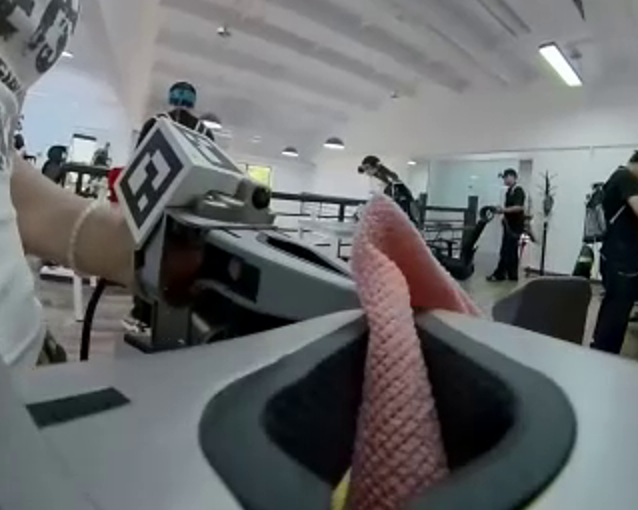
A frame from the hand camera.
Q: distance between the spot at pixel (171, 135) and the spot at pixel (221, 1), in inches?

179.8 in

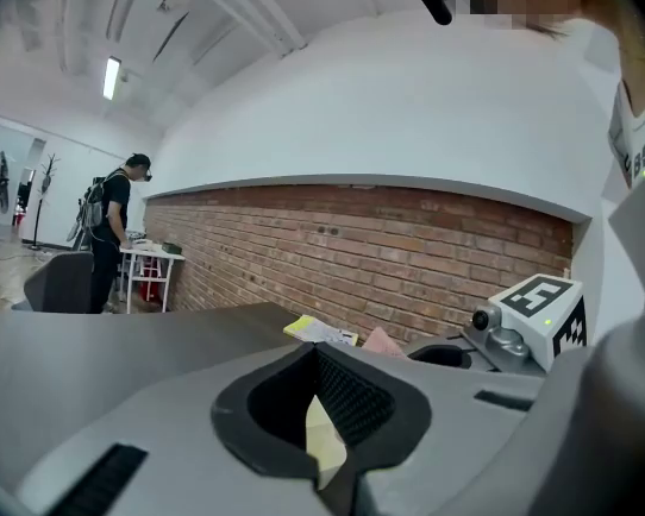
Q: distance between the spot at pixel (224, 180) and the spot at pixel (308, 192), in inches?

27.1 in

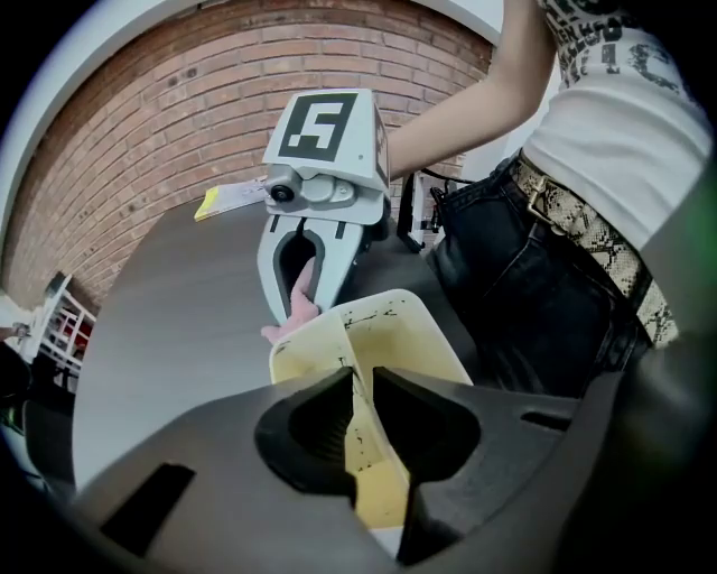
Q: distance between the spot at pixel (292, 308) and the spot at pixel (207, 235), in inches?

15.2 in

